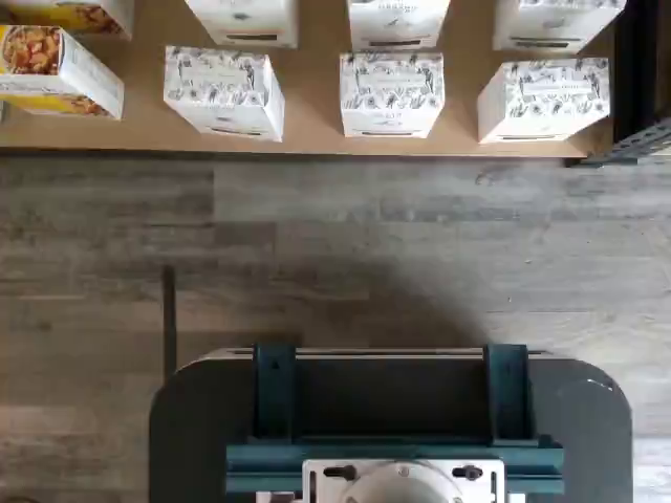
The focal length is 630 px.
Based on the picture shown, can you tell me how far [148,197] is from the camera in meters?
1.02

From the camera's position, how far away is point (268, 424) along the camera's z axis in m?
0.64

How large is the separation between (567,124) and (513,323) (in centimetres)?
32.2

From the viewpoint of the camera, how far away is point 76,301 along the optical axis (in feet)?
3.35

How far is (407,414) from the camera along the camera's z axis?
66.8 cm

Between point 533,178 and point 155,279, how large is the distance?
0.62 metres

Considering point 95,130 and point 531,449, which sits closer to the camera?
point 531,449

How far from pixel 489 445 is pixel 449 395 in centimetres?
7.7

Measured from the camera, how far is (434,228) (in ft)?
3.28

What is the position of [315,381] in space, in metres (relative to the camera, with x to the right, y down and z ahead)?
(-0.031, 0.127, 0.674)

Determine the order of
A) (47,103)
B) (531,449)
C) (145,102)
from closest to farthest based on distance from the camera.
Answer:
(531,449) → (47,103) → (145,102)

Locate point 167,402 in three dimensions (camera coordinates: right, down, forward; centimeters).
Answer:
(-18.8, 14.9, 67.4)

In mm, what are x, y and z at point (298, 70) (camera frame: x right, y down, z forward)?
(-68, -285, 938)

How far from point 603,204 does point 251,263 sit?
0.56 m

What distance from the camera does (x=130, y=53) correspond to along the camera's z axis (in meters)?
0.94

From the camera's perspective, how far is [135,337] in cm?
101.6

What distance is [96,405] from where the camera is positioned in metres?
1.02

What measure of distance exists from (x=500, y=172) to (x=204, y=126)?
0.46 metres

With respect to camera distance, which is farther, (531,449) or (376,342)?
(376,342)

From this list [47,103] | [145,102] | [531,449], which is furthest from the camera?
[145,102]

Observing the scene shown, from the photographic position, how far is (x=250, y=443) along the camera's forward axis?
611 mm

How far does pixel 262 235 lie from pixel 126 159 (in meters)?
0.25
